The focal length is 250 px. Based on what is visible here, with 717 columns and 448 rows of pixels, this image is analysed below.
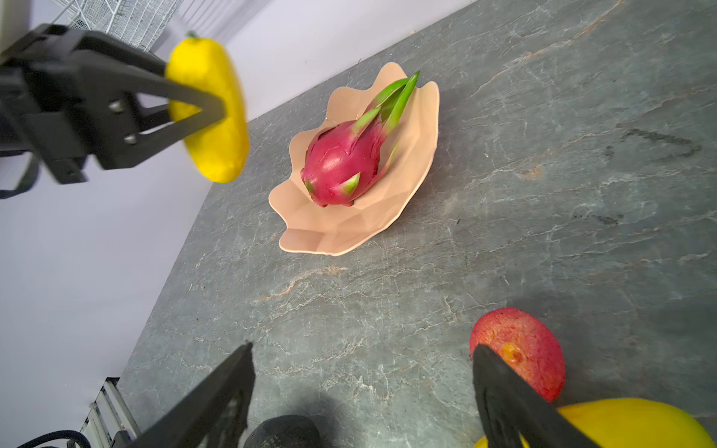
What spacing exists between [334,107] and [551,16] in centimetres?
28.6

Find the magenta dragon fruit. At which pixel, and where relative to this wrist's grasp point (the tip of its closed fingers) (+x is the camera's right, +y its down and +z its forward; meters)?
[341, 162], offset (-0.024, -0.106, 0.194)

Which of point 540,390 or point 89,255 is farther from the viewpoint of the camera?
point 89,255

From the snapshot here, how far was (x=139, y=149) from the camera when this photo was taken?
0.589ft

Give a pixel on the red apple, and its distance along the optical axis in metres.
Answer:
(520, 349), 0.150 metres

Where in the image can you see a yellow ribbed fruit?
(221,150)

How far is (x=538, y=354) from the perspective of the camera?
146 mm

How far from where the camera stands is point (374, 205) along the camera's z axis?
32.2 cm

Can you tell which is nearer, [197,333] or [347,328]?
[347,328]

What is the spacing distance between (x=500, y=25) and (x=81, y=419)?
1099mm

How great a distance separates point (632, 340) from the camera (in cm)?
15.7

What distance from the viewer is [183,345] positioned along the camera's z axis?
1.536 feet

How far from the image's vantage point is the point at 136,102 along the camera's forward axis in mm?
199

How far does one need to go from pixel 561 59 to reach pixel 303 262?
15.02 inches

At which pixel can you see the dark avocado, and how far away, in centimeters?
(283, 430), 22.0 centimeters

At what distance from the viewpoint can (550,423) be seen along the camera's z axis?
0.06 meters

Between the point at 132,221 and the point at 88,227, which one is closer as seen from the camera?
the point at 88,227

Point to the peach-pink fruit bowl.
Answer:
(349, 232)

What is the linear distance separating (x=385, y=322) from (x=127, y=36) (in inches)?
31.28

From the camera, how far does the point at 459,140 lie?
0.29 meters

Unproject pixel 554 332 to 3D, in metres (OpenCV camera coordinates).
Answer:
(0.137, 0.079, 0.180)

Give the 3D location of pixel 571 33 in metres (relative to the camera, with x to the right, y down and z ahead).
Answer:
(0.224, -0.182, 0.269)
